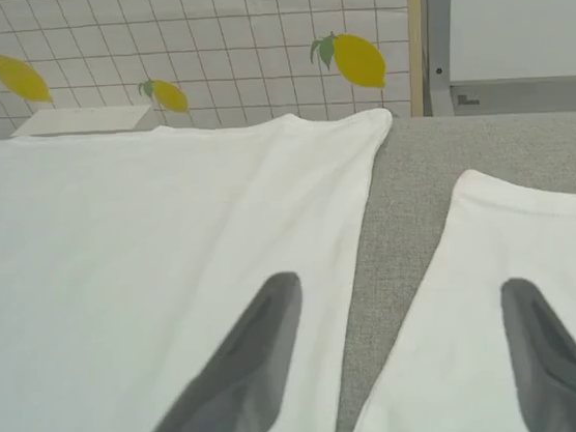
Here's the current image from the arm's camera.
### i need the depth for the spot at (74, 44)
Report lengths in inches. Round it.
36

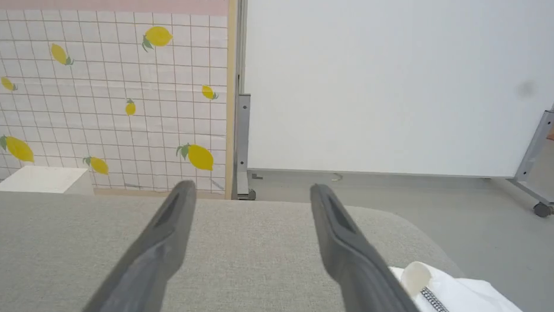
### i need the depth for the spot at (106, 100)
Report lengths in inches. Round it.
32

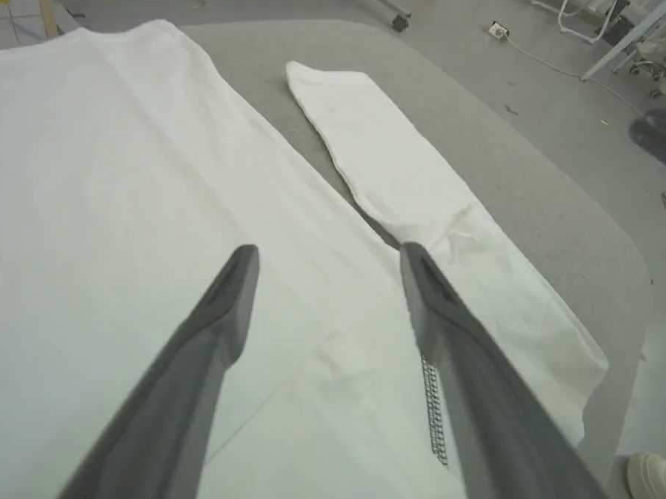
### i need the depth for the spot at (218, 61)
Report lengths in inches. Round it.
11

